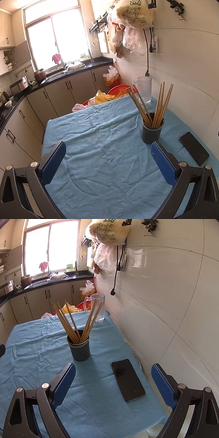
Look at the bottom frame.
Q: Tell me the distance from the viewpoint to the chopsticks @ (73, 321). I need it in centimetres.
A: around 37.0 cm
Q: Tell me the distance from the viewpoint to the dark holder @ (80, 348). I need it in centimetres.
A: around 33.6 cm
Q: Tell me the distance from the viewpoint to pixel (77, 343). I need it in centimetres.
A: around 38.3 cm
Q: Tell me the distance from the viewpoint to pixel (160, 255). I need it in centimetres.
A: around 30.1 cm
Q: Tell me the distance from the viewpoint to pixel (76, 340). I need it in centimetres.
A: around 37.7 cm
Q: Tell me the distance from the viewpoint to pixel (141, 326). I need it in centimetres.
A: around 53.5 cm
